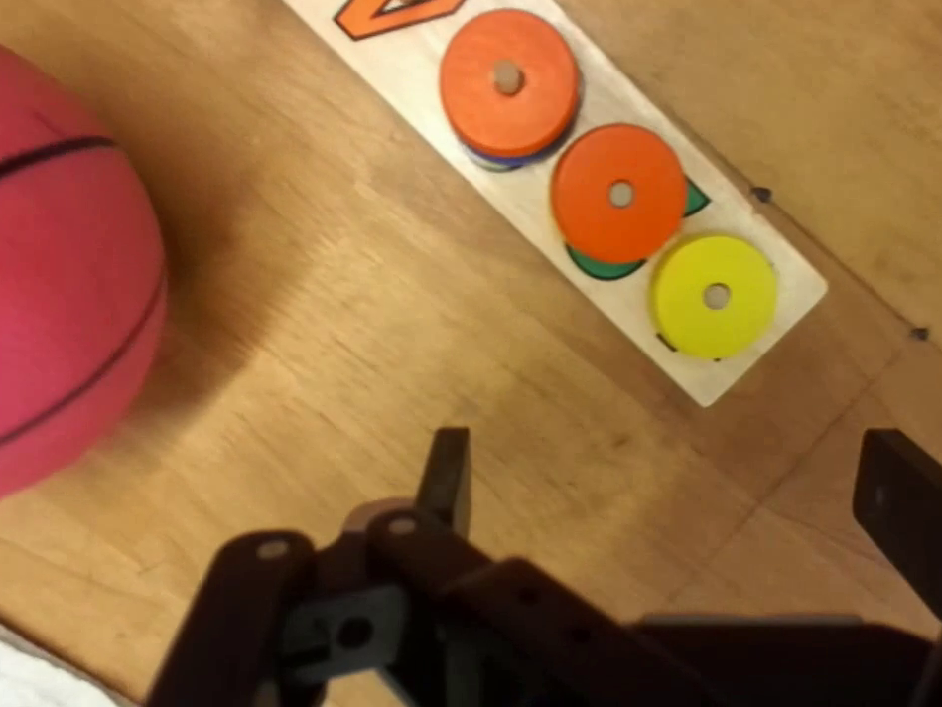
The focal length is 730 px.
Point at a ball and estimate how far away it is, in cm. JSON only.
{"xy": [20, 279], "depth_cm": 15.1}
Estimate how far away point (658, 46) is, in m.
0.219
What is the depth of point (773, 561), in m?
0.249
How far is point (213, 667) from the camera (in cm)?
8.5
